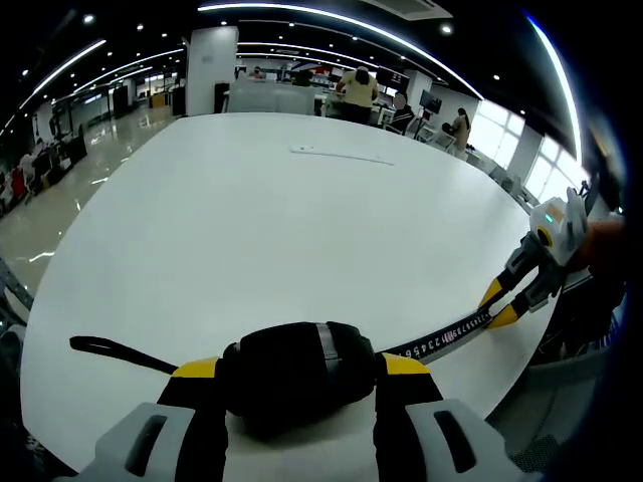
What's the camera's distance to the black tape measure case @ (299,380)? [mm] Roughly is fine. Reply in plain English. Judging by eye, the black tape measure case @ (299,380) is 81 millimeters from the camera.
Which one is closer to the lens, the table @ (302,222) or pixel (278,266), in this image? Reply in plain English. Of the table @ (302,222) and pixel (278,266), the shallower in depth is pixel (278,266).
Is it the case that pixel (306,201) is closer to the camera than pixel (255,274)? No.
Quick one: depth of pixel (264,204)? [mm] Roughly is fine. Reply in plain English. Pixel (264,204) lies at roughly 292 millimeters from the camera.
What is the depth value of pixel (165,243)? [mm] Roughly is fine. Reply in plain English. Pixel (165,243) is at a depth of 211 millimeters.
